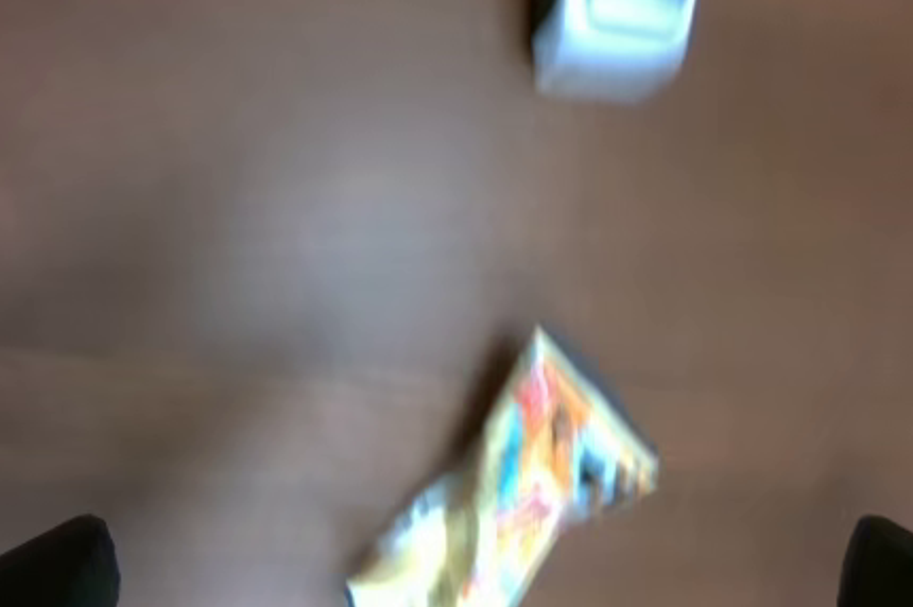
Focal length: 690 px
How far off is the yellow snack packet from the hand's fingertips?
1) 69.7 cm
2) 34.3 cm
2
